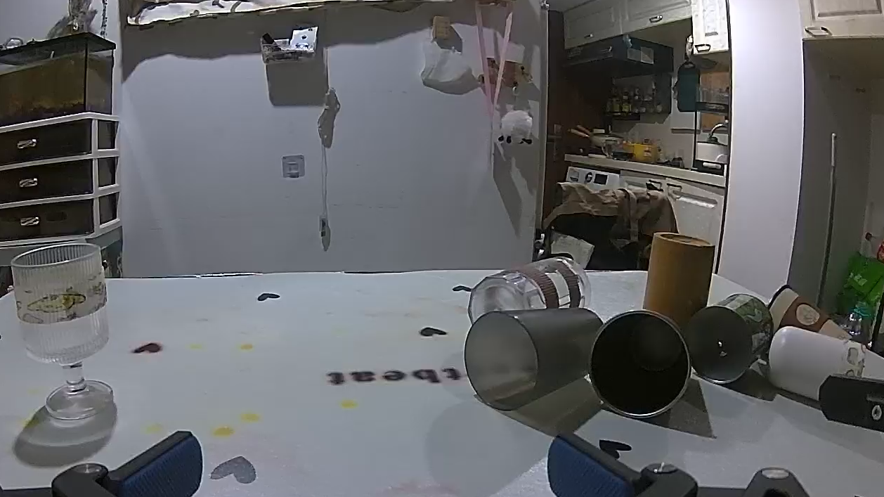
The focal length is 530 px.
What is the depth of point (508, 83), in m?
1.240
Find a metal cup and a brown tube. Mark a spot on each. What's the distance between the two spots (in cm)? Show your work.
Metal cup: pixel (522, 354), depth ≈ 35.9 cm
Brown tube: pixel (678, 281), depth ≈ 44.5 cm
Difference across the image ≈ 19.9 cm
Depth difference = 44.5 - 35.9 = 8.6 cm
Distance = √(difference across the image² + depth difference²) = √(19.9² + 8.6²) = 21.7 cm
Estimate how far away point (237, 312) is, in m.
0.591
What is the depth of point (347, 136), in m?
1.266
